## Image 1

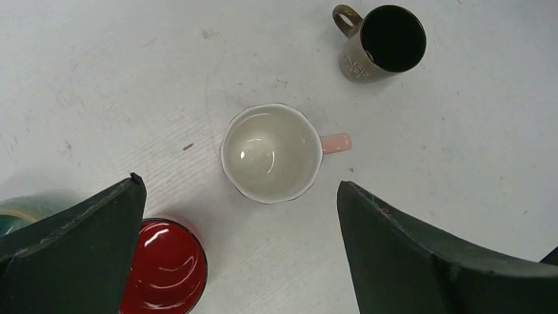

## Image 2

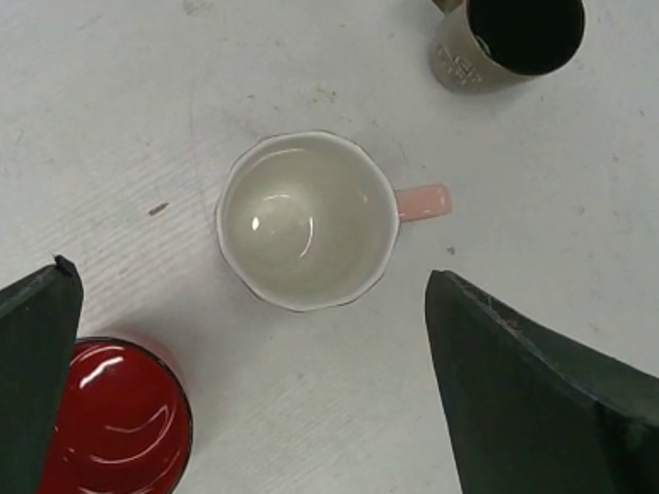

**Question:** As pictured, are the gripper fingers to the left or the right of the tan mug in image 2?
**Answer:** left

